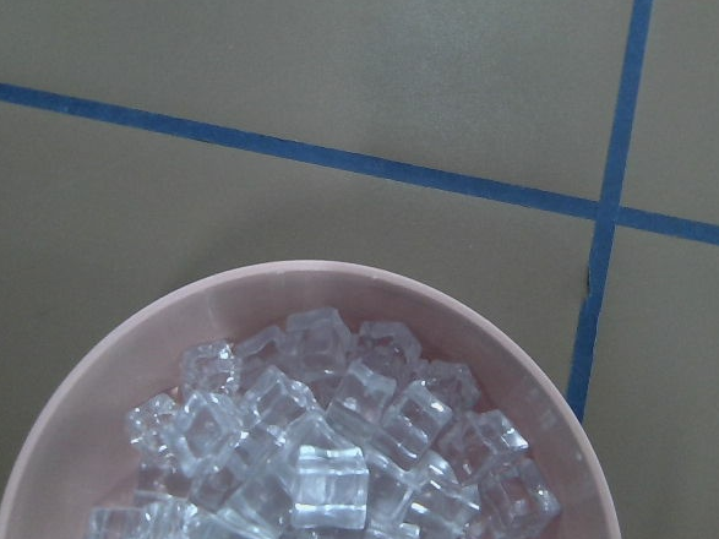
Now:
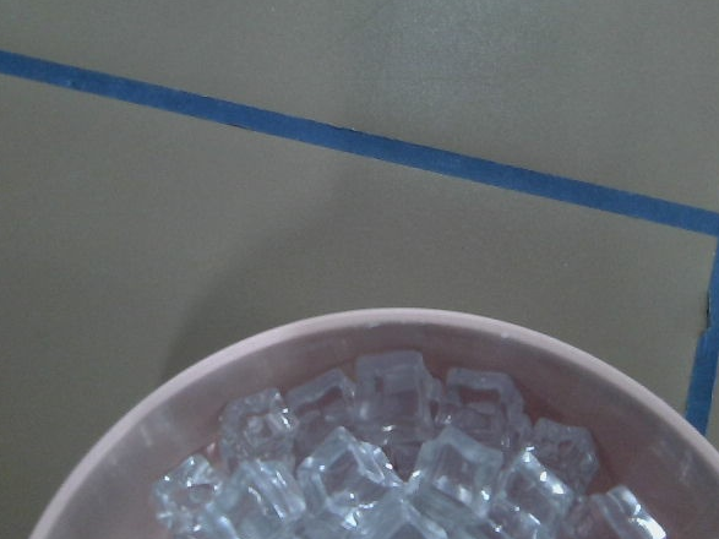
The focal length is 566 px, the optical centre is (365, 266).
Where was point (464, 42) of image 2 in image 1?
[386, 68]
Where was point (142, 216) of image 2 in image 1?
[125, 215]
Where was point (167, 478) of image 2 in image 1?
[138, 409]
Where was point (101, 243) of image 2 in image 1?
[92, 237]
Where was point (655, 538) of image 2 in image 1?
[519, 447]
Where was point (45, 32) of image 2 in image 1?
[47, 69]
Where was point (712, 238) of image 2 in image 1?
[590, 221]
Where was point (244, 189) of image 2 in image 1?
[208, 191]
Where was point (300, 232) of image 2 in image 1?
[254, 224]
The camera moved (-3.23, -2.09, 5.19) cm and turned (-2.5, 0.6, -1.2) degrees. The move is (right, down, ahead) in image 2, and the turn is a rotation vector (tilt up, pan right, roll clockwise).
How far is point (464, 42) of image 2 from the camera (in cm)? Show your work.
Same point in image 1: (386, 68)
Lens distortion: small
Corrected for the turn = (386, 68) rotated by (2.5, -0.6, 1.2) degrees = (385, 40)
Shift in x = 385 - 464 = -79 px
Pixels from centre = 385 - 365 = 20 px
Depth = (focal length · move right - pixels from centre · move ahead) / shift = (566 · (-3.23) - 20 · 5.19) / (-79) = (-1828.18 - 103.8) / (-79) = -1931.98 / (-79) = 24.5 cm
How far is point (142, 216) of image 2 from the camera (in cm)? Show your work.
Same point in image 1: (125, 215)
Lens distortion: small
Corrected for the turn = (125, 215) rotated by (2.5, -0.6, 1.2) degrees = (118, 185)
Shift in y = 185 - 216 = -31 px
Pixels from centre = 185 - 266 = -81 px
Depth = (focal length · move down - pixels from centre · move ahead) / shift = (566 · (-2.09) - (-81) · 5.19) / (-31) = (-1182.94 - (-420.39)) / (-31) = -762.55 / (-31) = 24.6 cm
